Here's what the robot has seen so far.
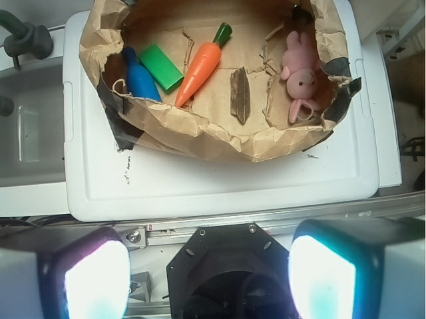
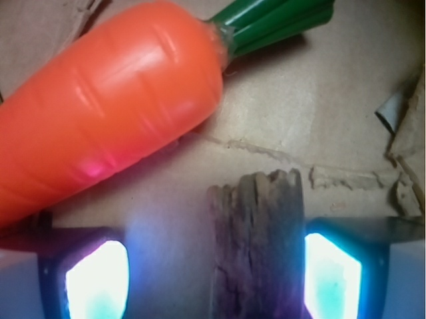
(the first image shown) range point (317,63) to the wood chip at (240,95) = 10 cm
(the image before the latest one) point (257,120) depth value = 29 cm
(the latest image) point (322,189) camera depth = 7 cm
